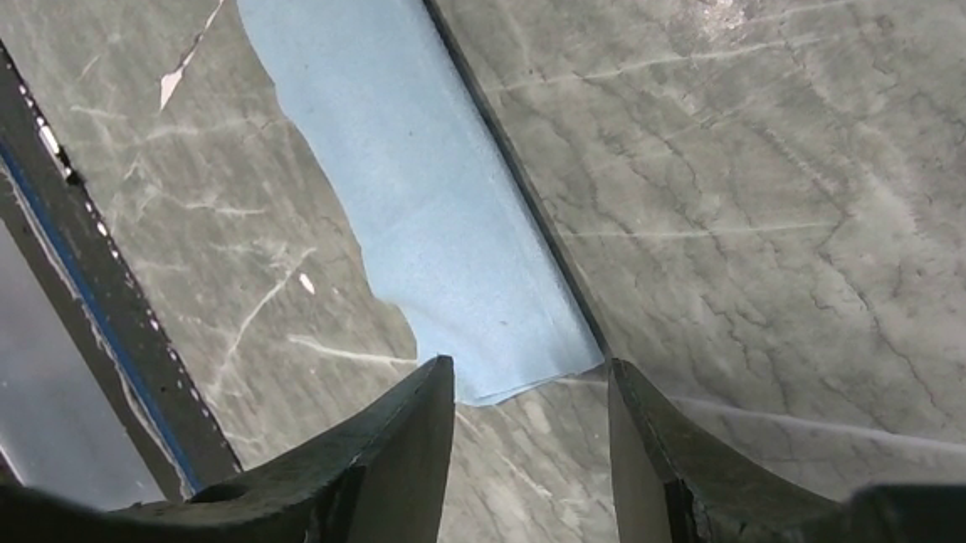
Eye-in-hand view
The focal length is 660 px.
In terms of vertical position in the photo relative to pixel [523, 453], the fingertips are further up.
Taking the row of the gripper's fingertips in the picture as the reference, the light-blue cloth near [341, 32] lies above it.
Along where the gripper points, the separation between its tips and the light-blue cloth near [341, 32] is 3 inches.
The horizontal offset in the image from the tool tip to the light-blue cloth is 2 inches left.
